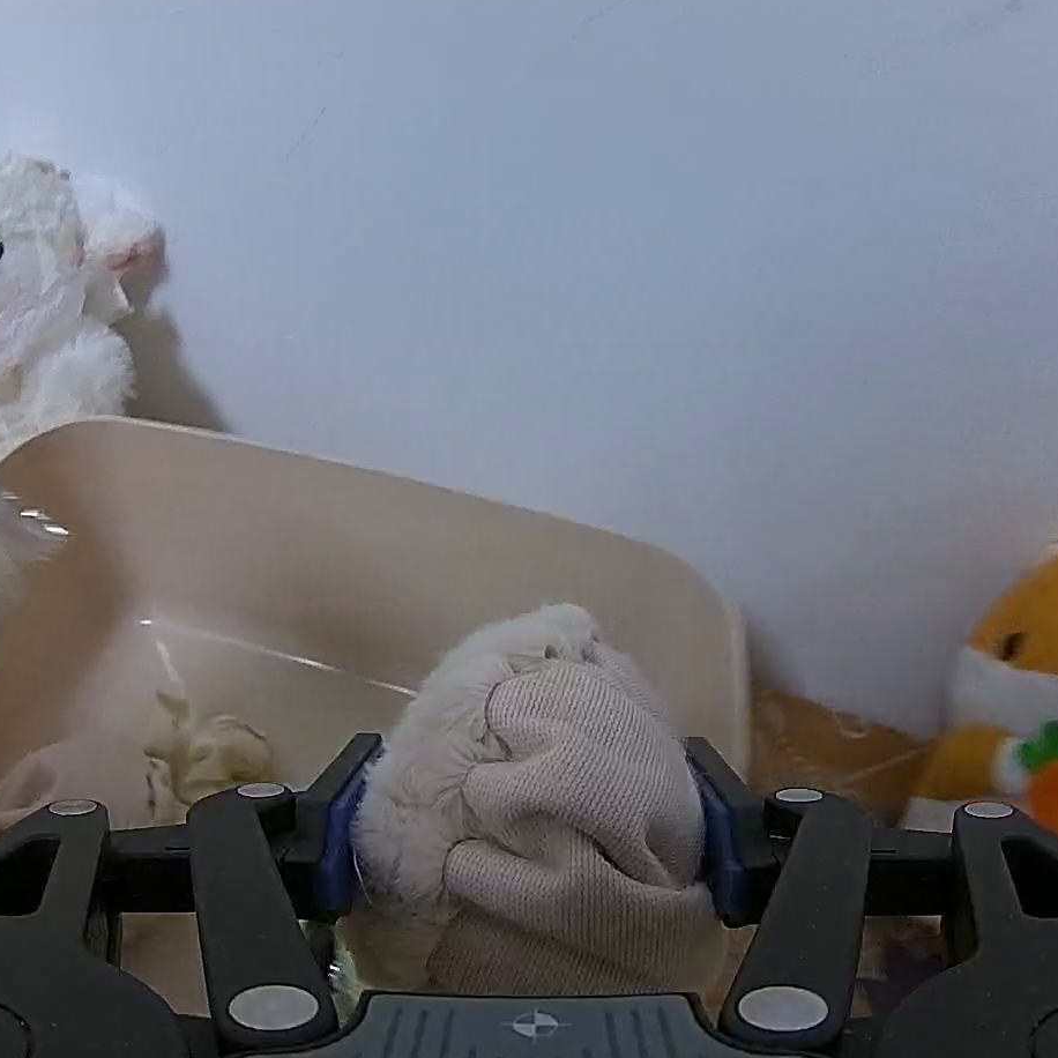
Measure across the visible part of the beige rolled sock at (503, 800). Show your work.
Real size ≈ 4.4 cm
Edge pixels: (362, 804), (699, 796)
Size in pixels = √((699 − 362)² + (804 − 796)²) = 337 px
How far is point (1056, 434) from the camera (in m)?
0.267
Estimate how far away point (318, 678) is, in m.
0.364
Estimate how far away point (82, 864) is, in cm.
7.4
